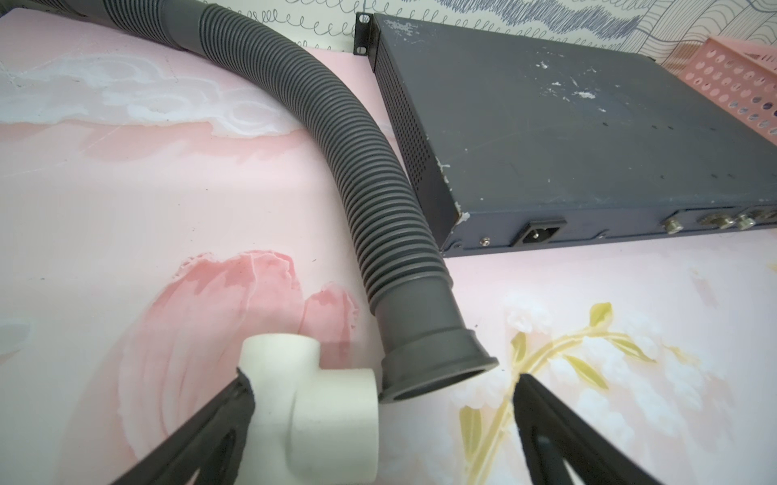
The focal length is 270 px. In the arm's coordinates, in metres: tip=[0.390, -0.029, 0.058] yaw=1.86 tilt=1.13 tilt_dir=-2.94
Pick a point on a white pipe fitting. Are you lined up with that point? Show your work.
White pipe fitting: pixel (311, 441)
Where the gripper would land, going straight down: (377, 398)
Gap right in the image ~ -0.024 m
Gap up in the image ~ -0.013 m
Image right, in the arm's axes = (cos(yaw), sin(yaw)) = (cos(1.86), sin(1.86)) = (-0.285, 0.958)
Image up, in the arm's axes = (-sin(yaw), cos(yaw)) = (-0.958, -0.285)
Move = gap right * image right + gap up * image up = -0.024 * (-0.285, 0.958) + (-0.013) * (-0.958, -0.285) = (0.019, -0.019) m
Goal = tip + move = (0.390, -0.029) + (0.019, -0.019) = (0.409, -0.048) m
Length of the move = sqrt(0.019**2 + (-0.019)**2) = 0.027 m
Lined up (within 0.02 m)? 0.027 >= 0.02, so no
